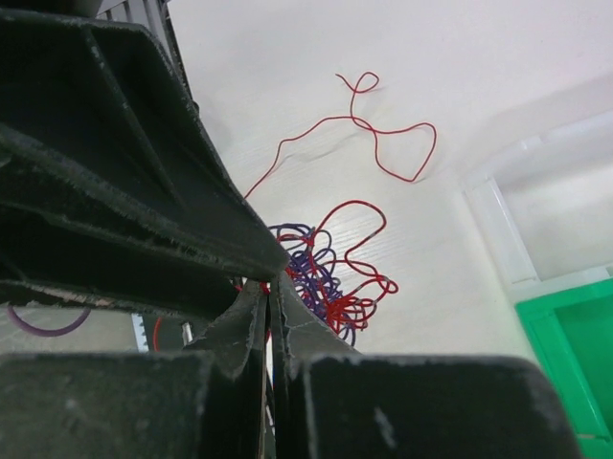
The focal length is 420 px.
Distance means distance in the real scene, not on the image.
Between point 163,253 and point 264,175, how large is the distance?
37.6cm

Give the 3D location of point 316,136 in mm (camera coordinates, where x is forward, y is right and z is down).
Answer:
(466, 10, -104)

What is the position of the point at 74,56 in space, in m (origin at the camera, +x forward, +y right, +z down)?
(0.094, -0.055, -0.041)

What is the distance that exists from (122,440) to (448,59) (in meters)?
0.50

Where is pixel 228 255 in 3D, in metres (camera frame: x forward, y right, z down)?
(0.103, -0.020, 0.007)

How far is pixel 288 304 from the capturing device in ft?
0.35

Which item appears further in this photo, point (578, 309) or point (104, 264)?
point (578, 309)

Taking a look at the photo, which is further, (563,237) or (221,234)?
(563,237)

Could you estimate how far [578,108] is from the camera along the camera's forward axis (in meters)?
0.42

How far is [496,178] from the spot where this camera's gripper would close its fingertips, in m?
0.30

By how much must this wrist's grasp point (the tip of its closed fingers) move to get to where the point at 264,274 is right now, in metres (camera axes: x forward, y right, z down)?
(-0.034, 0.002, -0.005)

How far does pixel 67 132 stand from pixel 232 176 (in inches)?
15.40

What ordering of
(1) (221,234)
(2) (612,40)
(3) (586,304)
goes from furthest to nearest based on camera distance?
(2) (612,40) > (3) (586,304) > (1) (221,234)

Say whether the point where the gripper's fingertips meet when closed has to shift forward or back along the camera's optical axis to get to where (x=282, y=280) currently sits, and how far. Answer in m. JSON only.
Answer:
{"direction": "back", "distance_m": 0.022}

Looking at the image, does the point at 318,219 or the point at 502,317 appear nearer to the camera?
the point at 502,317

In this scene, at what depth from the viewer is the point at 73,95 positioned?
0.315 feet

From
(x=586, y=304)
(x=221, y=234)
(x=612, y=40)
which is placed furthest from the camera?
(x=612, y=40)

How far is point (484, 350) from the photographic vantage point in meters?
0.38

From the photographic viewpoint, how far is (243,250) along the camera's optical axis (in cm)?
10.6

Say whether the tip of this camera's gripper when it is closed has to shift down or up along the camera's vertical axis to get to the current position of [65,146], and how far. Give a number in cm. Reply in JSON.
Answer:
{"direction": "up", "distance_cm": 3.5}

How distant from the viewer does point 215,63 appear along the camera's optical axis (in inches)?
20.32

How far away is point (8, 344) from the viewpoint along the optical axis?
19.10 inches

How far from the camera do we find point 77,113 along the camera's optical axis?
9.3 centimetres

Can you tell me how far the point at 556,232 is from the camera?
0.39 metres

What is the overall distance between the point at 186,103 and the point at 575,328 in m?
0.39

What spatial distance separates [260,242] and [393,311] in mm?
318

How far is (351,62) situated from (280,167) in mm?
146
